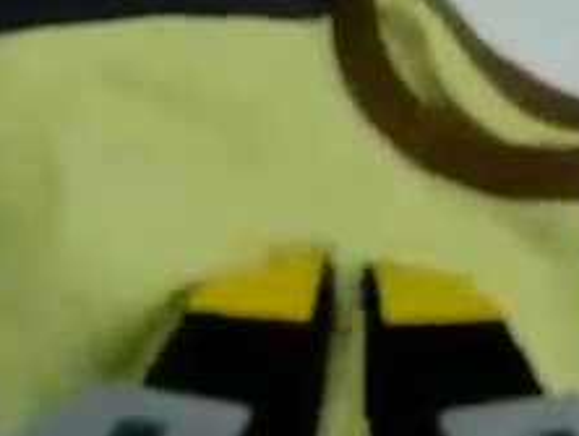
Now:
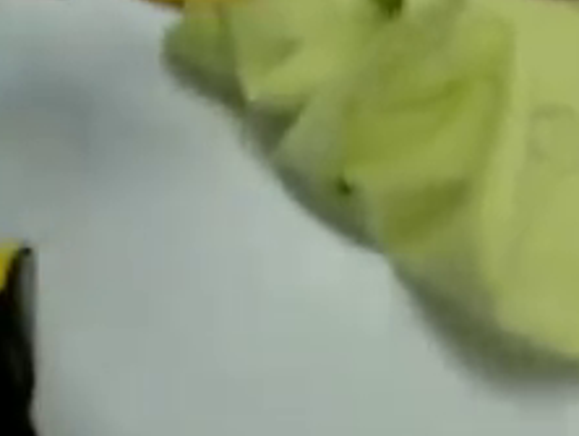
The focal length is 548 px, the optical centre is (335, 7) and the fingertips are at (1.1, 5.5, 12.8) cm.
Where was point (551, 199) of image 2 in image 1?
out of view
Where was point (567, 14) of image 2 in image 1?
[493, 238]
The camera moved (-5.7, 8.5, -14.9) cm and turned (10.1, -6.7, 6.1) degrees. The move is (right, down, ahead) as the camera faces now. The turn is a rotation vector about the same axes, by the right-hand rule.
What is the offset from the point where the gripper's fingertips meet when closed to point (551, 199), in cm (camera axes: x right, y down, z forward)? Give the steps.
Match in image 1: out of view, so can't triangulate
Estimated depth ~ 19.6 cm
Right of the camera ~ 8.6 cm
Down from the camera ~ 7.6 cm
From the fingertips = (right, down, depth) - fingertips = (8.6, 7.6, 19.6) - (1.1, 5.5, 12.8) = (7.5, 2.1, 6.8) cm
Between the fingers? no
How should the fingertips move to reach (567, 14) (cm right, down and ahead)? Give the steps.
Match in image 1: (493, 238)
Lens distortion: noticeable, but triangulation still works here
Without the rotation = (493, 238) rotated by (-10.1, 6.7, -6.1) degrees = (618, 352)
Parallax in y = 352 - 14 = 338 px
Pixels from centre = 352 - 7 = 345 px
Depth = (focal length * move down - pixels from centre * move ahead) / parallax = (548 * 8.5 - 345 * (-14.9)) / 338 = (4658 - (-5140.5)) / 338 = 9798.5 / 338 = 29.0 cm
Right of the camera ~ 13.1 cm
Down from the camera ~ 0.4 cm
From the fingertips = (right, down, depth) - fingertips = (13.1, 0.4, 29.0) - (1.1, 5.5, 12.8) = (12.0, -5.1, 16.2) cm
Between the fingers? no
